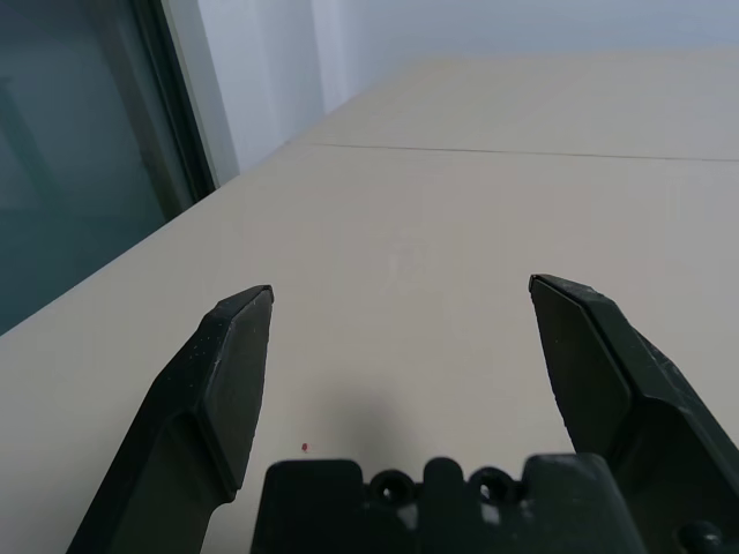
How far is the surface at column 226, row 402 from me, looking through this camera? Roughly is fine. 9 cm
How far is the surface at column 237, row 466 from me, looking through this camera? Roughly is fine. 9 cm
How far is the surface at column 619, row 374 from me, looking through this camera? Roughly is fine. 8 cm
How far is the surface at column 708, row 421 from me, looking through this camera? Roughly is fine. 7 cm
How far is the surface at column 217, row 372 from me, looking through this camera? Roughly is fine. 8 cm
